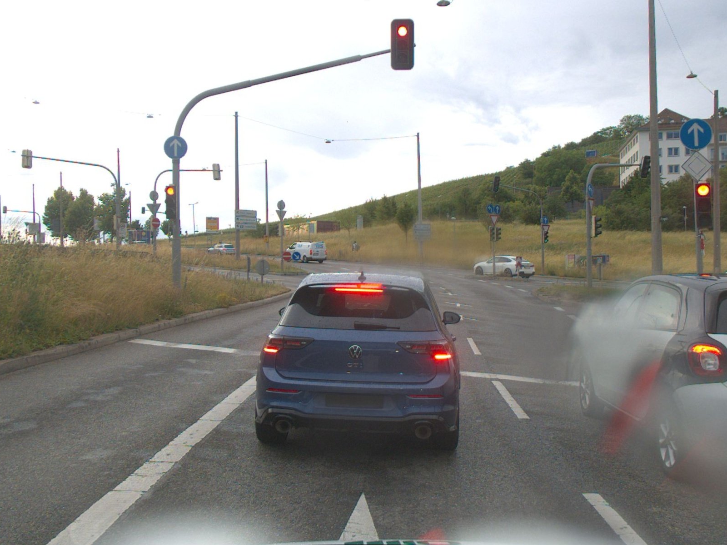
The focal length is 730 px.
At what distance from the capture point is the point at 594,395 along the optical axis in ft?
26.5

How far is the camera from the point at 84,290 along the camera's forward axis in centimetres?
1361

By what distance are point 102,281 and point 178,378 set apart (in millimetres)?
5476

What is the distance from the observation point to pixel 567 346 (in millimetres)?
14969

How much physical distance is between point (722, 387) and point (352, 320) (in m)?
2.76

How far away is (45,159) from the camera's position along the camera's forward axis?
4140 centimetres

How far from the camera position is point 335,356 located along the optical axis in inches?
227

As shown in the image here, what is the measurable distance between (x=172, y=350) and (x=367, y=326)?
7.36 metres

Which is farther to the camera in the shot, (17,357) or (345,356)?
(17,357)

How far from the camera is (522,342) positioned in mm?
15670

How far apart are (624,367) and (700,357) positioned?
1482 mm

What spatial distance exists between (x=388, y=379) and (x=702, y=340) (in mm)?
2355

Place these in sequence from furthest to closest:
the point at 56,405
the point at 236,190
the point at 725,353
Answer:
the point at 236,190, the point at 56,405, the point at 725,353

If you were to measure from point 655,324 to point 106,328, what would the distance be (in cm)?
1026

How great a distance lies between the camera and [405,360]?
5756 mm

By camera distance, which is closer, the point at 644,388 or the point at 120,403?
the point at 644,388

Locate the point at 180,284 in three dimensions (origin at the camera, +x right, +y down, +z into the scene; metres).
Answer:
(-4.69, 0.29, 18.83)

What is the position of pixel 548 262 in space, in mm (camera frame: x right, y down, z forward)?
(14223, -761, 56386)

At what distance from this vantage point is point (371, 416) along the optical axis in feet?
18.7

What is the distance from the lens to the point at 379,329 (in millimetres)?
5833

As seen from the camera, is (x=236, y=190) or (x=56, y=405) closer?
(x=56, y=405)

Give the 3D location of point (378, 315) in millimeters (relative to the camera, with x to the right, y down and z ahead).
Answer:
(121, 327, 5827)

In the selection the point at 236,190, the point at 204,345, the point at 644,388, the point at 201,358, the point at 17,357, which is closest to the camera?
the point at 644,388
